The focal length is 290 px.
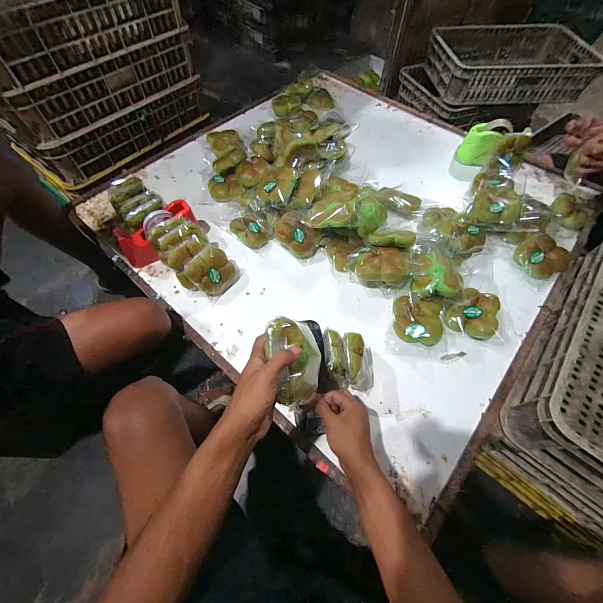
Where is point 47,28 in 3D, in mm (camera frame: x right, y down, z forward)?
(-588, -633, 660)

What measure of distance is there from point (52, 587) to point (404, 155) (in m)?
1.546

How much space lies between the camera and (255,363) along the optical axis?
34.7 centimetres

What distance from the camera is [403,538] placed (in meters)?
0.358

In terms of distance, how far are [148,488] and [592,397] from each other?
85.3 centimetres

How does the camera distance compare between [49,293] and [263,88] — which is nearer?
[49,293]

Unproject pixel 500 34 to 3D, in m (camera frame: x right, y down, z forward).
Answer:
(0.865, -1.161, 1.241)

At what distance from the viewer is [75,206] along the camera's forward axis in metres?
0.838

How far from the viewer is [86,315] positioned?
1.775ft

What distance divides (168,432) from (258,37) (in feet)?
7.573

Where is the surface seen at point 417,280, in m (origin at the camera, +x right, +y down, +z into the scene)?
(0.275, -0.050, 0.676)

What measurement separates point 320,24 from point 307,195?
1.632m

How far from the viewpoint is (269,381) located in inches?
12.52

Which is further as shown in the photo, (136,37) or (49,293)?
(49,293)

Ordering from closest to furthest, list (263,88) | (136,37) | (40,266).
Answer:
(136,37) → (40,266) → (263,88)

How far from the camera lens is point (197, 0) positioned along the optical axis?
5.543 feet

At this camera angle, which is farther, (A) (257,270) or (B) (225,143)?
(B) (225,143)

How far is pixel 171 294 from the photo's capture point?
2.342 feet

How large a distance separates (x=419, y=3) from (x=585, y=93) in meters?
1.426

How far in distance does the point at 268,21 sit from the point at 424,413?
226.3 cm

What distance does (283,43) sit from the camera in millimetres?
1778

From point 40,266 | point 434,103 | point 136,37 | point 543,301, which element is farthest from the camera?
point 434,103

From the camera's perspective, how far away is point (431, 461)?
543mm
